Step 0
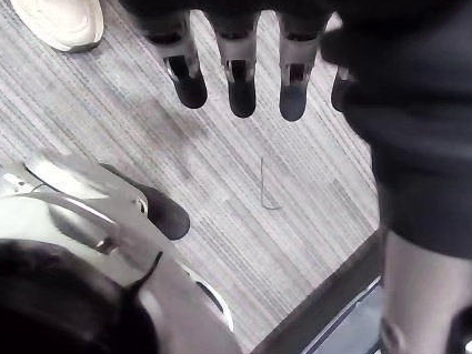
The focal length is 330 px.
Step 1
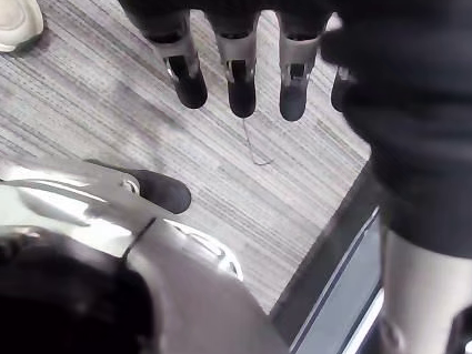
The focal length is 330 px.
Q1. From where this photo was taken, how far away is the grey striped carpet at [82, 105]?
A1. 22.8 in

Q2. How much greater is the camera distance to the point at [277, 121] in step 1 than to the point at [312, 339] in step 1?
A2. 4.7 in

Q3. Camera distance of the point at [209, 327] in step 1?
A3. 5.0 in

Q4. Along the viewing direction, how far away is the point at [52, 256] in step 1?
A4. 5.8 in

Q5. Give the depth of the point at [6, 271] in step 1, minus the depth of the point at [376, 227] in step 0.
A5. -21.7 in

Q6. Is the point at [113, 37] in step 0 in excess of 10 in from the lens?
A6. yes

